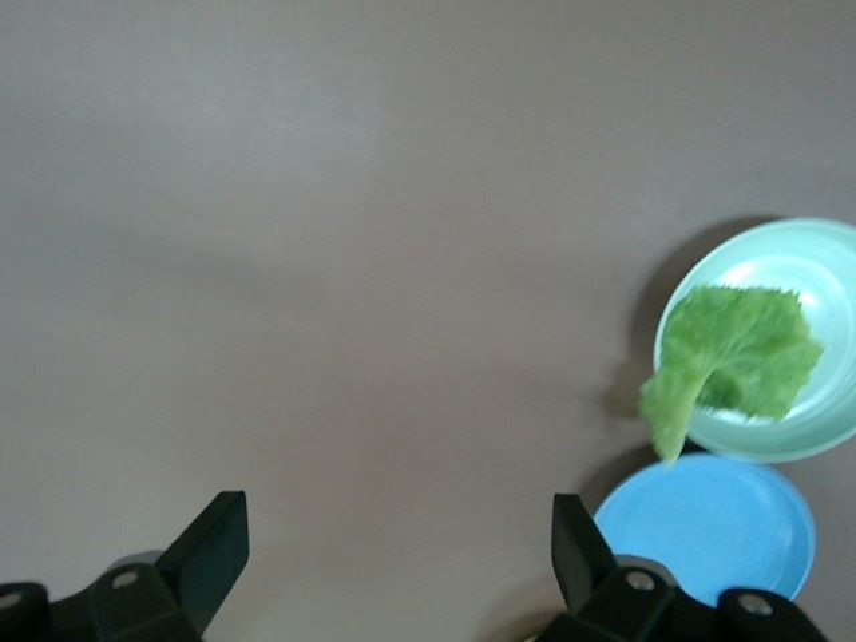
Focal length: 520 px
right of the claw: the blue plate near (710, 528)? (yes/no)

yes

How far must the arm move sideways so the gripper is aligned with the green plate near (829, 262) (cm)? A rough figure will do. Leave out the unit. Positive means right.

32

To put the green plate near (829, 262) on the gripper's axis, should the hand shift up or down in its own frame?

up

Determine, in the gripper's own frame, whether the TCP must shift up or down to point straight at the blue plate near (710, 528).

down

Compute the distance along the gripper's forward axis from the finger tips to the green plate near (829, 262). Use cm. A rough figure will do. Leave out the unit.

25

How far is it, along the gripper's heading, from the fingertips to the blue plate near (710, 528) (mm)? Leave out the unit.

292

